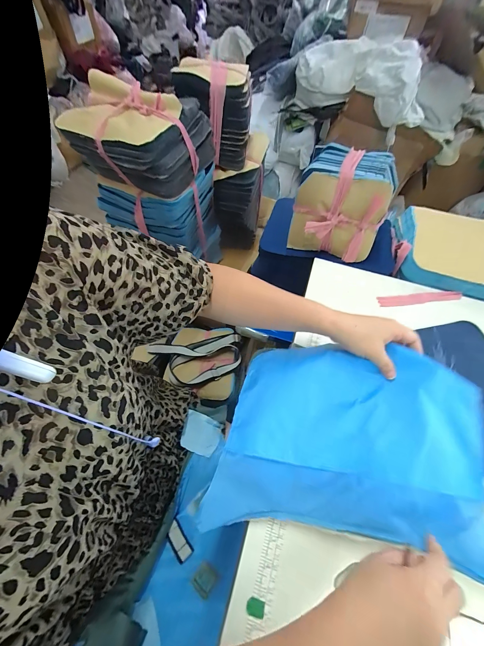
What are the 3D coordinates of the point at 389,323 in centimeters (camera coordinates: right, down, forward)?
(20.1, 0.1, 36.5)

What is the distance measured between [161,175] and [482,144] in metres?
1.971

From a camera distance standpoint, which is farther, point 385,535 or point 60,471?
point 385,535

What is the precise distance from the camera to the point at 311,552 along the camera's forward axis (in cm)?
31.8

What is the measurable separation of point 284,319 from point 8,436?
0.321 metres

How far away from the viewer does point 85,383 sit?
251mm

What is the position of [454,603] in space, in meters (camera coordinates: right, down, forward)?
(0.195, 0.257, 0.245)

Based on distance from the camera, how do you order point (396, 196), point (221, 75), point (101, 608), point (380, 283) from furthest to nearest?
point (396, 196) > point (221, 75) > point (380, 283) > point (101, 608)

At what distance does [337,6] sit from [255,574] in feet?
8.332

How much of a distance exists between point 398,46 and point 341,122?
34.9 cm

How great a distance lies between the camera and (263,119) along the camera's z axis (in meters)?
1.755

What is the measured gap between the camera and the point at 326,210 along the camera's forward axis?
21.36 inches

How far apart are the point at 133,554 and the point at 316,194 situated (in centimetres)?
68.4

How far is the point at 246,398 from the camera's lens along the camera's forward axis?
38.7 centimetres

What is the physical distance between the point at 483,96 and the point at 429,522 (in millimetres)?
2293

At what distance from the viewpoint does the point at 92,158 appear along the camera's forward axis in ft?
1.973

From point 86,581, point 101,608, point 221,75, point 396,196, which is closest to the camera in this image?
point 86,581

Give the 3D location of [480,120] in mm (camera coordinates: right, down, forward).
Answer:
(1315, -1118, 1479)

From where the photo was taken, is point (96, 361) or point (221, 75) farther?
point (221, 75)

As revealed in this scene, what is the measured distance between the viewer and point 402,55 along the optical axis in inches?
47.46

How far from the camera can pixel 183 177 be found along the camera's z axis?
0.616 metres

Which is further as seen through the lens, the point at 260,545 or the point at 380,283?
the point at 380,283

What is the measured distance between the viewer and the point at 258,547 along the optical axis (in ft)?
1.049
